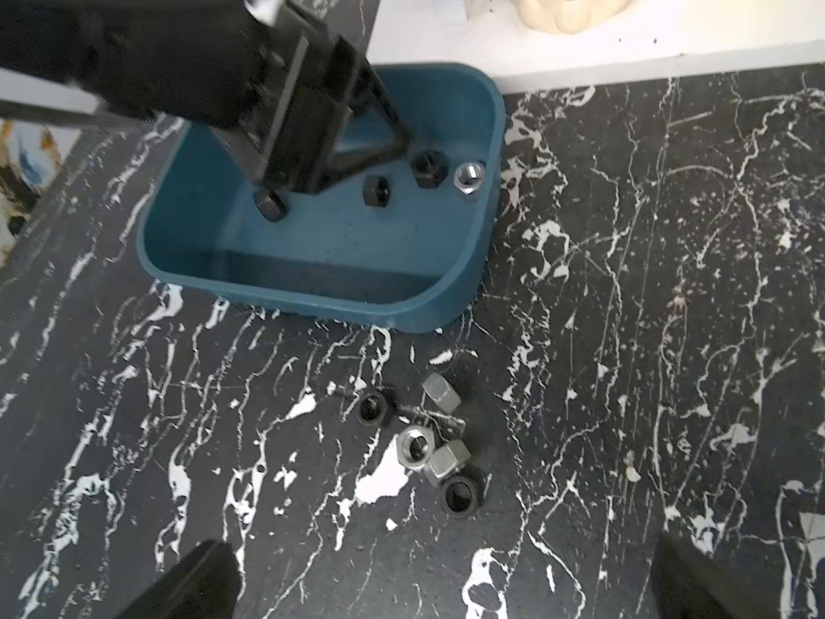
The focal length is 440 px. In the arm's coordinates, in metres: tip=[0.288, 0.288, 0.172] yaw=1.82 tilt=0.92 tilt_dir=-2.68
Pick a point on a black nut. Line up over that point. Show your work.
Black nut: pixel (431, 161)
Spot straight below the gripper: (528, 542)
Gap right in the picture ~ -0.052 m
Gap up in the picture ~ 0.234 m
Picture right, in the arm's axes = (cos(yaw), sin(yaw)) = (cos(1.82), sin(1.82)) = (-0.247, 0.969)
Picture up, in the arm's axes = (-sin(yaw), cos(yaw)) = (-0.969, -0.247)
Move = gap right * picture right + gap up * picture up = -0.052 * (-0.247, 0.969) + 0.234 * (-0.969, -0.247) = (-0.214, -0.108) m
Target = tip + move = (0.288, 0.288) + (-0.214, -0.108) = (0.074, 0.180) m
Distance to move = sqrt((-0.214)**2 + (-0.108)**2) = 0.240 m
Lined up to begin with (within 0.02 m)? 0.240 >= 0.02, so no
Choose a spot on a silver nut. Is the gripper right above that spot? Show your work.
Silver nut: pixel (448, 458)
Spot straight below the gripper: (528, 542)
Gap right in the picture ~ -0.037 m
Gap up in the picture ~ 0.037 m
Picture right, in the arm's axes = (cos(yaw), sin(yaw)) = (cos(1.82), sin(1.82)) = (-0.247, 0.969)
Picture up, in the arm's axes = (-sin(yaw), cos(yaw)) = (-0.969, -0.247)
Move = gap right * picture right + gap up * picture up = -0.037 * (-0.247, 0.969) + 0.037 * (-0.969, -0.247) = (-0.027, -0.045) m
Target = tip + move = (0.288, 0.288) + (-0.027, -0.045) = (0.261, 0.243) m
Distance to move = sqrt((-0.027)**2 + (-0.045)**2) = 0.052 m
Lined up (within 0.02 m)? 0.052 >= 0.02, so no
